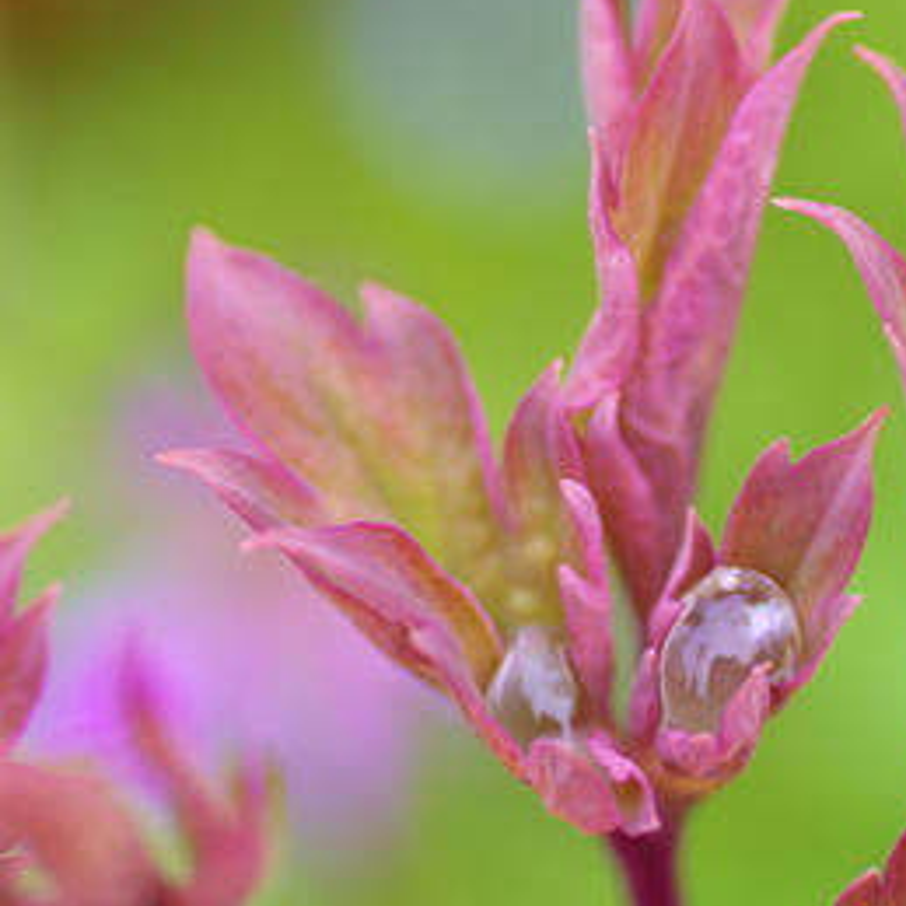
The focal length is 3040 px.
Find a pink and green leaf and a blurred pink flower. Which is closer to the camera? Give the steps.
Pink and green leaf: pixel (348, 397), depth: about 8.6 cm
Blurred pink flower: pixel (225, 648), depth: about 17.2 cm
Comparison: 8.6 < 17.2
Closer: pink and green leaf
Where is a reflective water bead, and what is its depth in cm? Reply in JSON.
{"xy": [725, 645], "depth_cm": 8.2}
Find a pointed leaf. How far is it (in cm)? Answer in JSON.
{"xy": [676, 127], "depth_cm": 8.5}
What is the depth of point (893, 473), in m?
0.167
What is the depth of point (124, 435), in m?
0.186
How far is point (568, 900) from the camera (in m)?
0.165
